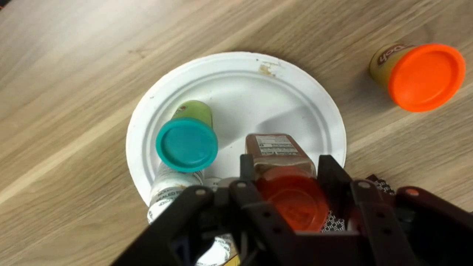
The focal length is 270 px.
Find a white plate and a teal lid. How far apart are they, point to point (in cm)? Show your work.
White plate: at (265, 98), depth ≈ 26.1 cm
Teal lid: at (186, 139), depth ≈ 22.1 cm
Difference in the image plane ≈ 7.9 cm
Depth difference = 26.1 − 22.1 = 4.0 cm
Distance = √(difference in the image plane² + depth difference²) = √(7.9² + 4.0²) = 8.9 cm
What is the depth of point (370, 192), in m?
0.120
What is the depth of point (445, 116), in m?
0.272
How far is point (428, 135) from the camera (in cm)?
28.2
